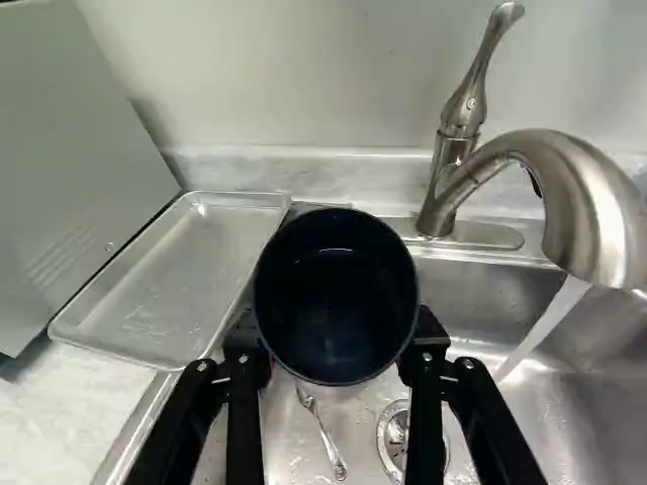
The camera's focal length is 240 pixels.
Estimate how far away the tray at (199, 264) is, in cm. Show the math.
True size ≈ 33.0 cm
Endpoints: (112, 355), (268, 194)
Size in pixels = √((268 - 112)² + (355 - 194)²) = 224 px
Depth = focal length · true size / size in pixels = 240 · 33.0 / 224 = 35.4 cm
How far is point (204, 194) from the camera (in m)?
0.494
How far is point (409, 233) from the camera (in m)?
0.379
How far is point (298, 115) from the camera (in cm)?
40.3
